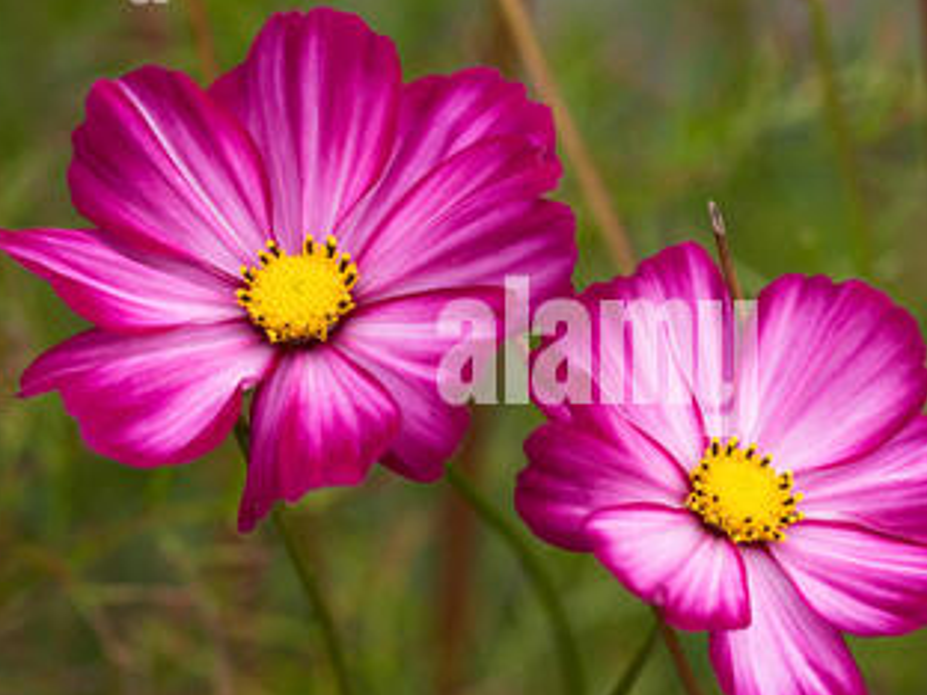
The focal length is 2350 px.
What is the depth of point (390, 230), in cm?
29.4
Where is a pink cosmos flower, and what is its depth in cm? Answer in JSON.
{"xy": [289, 253], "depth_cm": 30.4}
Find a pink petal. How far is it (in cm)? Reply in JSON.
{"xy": [153, 387], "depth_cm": 27.9}
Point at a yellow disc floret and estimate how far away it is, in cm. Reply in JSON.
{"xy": [298, 292], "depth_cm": 29.1}
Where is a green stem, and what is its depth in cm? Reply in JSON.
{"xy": [328, 640], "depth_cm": 29.6}
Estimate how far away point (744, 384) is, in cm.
30.0
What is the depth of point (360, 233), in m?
0.298
